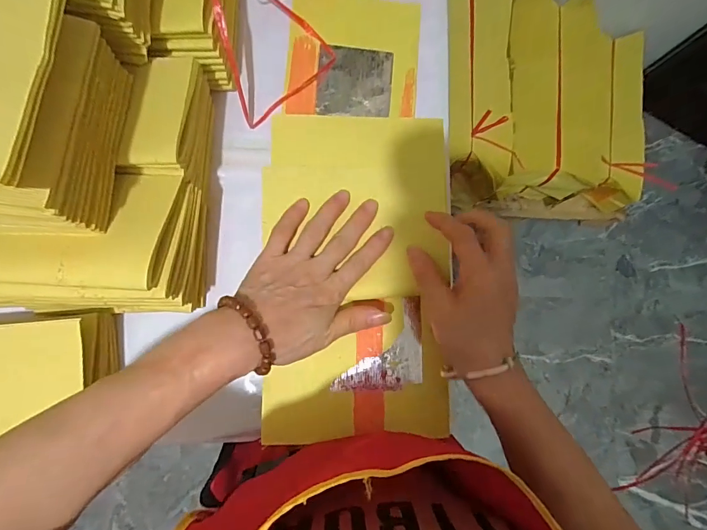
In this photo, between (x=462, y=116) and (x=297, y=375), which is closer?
(x=297, y=375)

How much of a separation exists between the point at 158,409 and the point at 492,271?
23.7 cm

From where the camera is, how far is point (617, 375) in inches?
56.45

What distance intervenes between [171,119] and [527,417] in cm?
38.9

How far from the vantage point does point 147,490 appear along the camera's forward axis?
126.0cm

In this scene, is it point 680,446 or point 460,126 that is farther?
point 680,446

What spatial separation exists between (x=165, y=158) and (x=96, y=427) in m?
0.232

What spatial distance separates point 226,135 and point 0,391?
14.28 inches

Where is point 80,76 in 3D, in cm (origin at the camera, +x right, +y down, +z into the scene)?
(-20.5, -14.2, 30.3)

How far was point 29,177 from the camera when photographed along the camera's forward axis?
0.858 feet

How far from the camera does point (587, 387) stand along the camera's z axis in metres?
1.424

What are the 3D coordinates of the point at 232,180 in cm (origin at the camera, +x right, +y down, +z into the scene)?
(-14.0, -9.9, 46.5)

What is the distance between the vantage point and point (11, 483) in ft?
0.683

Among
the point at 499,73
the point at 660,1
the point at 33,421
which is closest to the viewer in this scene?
the point at 33,421

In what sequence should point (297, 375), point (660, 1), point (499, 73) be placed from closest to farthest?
point (297, 375), point (499, 73), point (660, 1)

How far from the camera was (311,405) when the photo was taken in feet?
1.080

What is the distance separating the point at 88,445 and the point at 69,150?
20.9 cm

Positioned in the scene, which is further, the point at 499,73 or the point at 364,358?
the point at 499,73

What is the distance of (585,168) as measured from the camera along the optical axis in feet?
3.949

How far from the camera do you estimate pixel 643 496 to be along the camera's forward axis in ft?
4.561

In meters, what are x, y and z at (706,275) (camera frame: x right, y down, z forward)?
(1.402, 0.044, 1.549)

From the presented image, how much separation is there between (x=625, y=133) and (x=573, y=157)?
14.6cm

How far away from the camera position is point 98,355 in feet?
1.284
